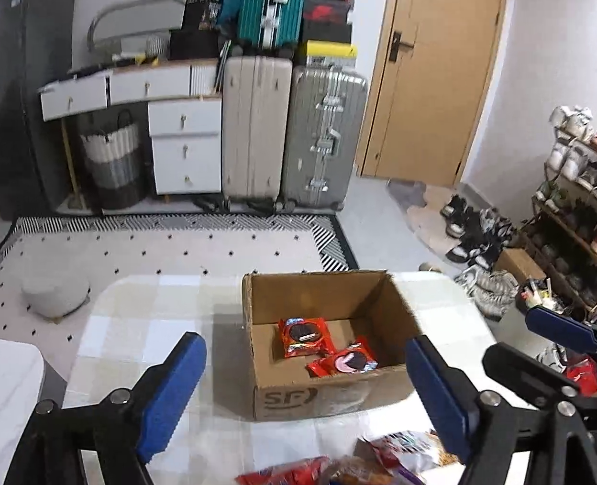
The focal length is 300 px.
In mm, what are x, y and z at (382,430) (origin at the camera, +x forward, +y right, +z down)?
(318, 108, 245)

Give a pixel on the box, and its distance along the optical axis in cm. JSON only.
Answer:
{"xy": [295, 400], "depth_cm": 28.7}

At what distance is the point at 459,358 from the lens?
0.423m

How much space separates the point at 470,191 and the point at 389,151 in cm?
103.3

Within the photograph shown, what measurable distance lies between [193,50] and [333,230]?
4.365 ft

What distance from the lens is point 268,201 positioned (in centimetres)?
185.7

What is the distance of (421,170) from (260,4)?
6.829 feet

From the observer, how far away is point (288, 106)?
150.7cm

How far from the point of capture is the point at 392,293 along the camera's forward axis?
39.9 cm

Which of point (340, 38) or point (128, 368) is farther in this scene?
point (340, 38)

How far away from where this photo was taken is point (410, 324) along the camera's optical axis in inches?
14.00

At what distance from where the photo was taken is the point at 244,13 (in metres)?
1.181

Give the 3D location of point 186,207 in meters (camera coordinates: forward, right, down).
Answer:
(1.781, -0.710, -0.224)

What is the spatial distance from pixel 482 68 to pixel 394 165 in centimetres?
138.2

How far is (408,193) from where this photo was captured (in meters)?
2.390

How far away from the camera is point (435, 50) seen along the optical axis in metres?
1.917

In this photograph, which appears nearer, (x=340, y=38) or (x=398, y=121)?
(x=340, y=38)

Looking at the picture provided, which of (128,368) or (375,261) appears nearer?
(128,368)
